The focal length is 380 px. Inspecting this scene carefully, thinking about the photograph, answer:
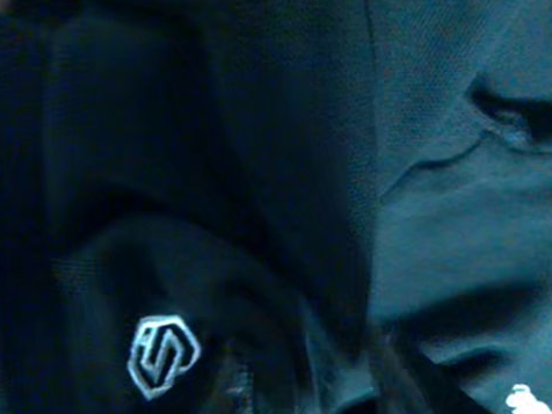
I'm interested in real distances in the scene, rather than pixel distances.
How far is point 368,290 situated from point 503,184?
5.5cm

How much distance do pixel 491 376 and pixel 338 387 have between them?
0.068 metres

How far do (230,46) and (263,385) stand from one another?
0.097m

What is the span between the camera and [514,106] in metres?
0.108

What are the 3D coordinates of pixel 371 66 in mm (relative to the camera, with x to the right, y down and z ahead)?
(25, -36, 96)

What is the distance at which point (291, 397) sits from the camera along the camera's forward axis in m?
0.120

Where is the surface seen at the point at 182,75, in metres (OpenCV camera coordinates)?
(-0.023, -0.033, 0.097)

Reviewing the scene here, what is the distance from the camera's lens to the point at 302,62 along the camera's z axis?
93 mm

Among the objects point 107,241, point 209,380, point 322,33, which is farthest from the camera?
point 107,241

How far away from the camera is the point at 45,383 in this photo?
120 mm

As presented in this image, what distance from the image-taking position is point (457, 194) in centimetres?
11.4

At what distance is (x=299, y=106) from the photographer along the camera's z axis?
9.8 centimetres

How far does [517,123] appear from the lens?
0.105 meters

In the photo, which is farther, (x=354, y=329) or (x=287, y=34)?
(x=354, y=329)

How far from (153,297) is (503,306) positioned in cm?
12.2

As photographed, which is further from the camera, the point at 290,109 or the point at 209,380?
the point at 290,109

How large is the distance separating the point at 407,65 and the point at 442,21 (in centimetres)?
1.3

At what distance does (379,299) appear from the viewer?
0.413 ft

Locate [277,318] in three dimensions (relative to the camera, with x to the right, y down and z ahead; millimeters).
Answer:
(1, 34, 114)

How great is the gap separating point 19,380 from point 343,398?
0.329 feet

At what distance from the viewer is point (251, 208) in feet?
0.363

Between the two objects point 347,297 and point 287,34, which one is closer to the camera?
point 287,34

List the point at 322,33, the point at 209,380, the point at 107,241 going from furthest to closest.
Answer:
the point at 107,241
the point at 322,33
the point at 209,380
